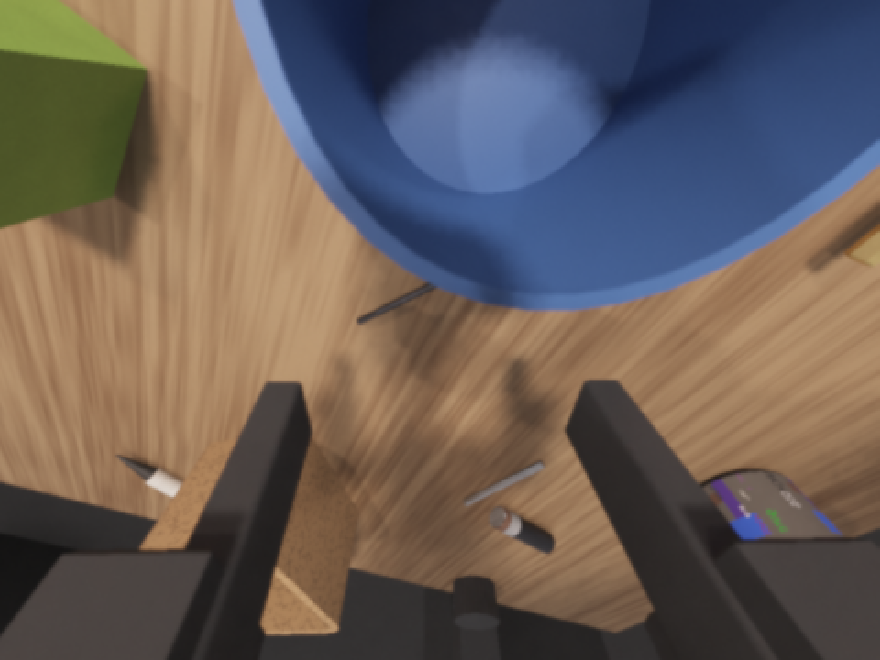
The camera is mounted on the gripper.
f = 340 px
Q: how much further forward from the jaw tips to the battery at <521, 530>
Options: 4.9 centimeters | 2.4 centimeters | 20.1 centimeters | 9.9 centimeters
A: 4.9 centimeters
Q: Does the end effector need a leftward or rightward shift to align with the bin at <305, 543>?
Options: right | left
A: left
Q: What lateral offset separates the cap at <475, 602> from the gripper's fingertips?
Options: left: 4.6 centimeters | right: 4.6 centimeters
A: right: 4.6 centimeters
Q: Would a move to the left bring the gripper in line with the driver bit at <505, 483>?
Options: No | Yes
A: No
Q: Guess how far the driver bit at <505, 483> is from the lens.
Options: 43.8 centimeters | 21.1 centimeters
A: 21.1 centimeters
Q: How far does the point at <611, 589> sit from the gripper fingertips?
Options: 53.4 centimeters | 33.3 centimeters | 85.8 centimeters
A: 33.3 centimeters
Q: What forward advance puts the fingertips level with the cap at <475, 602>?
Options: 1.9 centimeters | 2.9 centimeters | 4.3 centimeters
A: 4.3 centimeters
